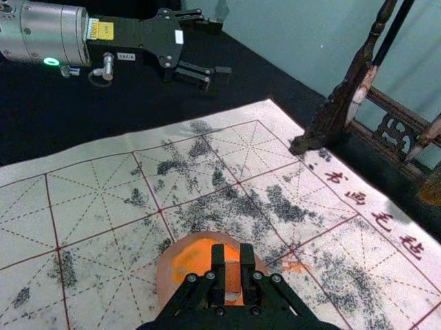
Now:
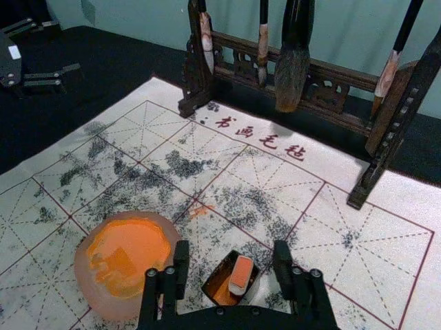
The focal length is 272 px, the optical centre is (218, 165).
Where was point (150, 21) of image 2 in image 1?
[281, 44]
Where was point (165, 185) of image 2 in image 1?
[262, 220]
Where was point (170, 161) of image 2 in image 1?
[271, 196]
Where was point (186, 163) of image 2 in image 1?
[287, 205]
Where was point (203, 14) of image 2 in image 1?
[375, 67]
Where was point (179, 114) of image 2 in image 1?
[288, 148]
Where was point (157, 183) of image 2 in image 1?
[253, 213]
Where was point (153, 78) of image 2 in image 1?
[268, 99]
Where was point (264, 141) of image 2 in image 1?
[377, 218]
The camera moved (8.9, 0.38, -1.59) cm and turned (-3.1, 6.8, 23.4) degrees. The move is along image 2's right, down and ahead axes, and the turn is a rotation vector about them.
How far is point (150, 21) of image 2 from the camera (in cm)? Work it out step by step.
Same point in image 1: (281, 44)
Lens distortion: small
Without the rotation = (281, 44) rotated by (3.1, -6.8, -23.4) degrees = (193, 19)
Parallax in x = 193 - 150 = 43 px
Pixels from centre = 193 - 218 = -25 px
Depth = (focal length · move right - pixels from centre · move ahead) / parallax = (272 · 8.9 - (-25) · (-1.59)) / 43 = (2420.8 - 39.75) / 43 = 2381.05 / 43 = 55.4 cm
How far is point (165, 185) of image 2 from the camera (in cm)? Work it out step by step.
Same point in image 1: (262, 220)
Lens distortion: small
Without the rotation = (262, 220) rotated by (3.1, -6.8, -23.4) degrees = (245, 189)
Parallax in x = 245 - 165 = 80 px
Pixels from centre = 245 - 218 = 27 px
Depth = (focal length · move right - pixels from centre · move ahead) / parallax = (272 · 8.9 - 27 · (-1.59)) / 80 = (2420.8 - (-42.93)) / 80 = 2463.73 / 80 = 30.8 cm
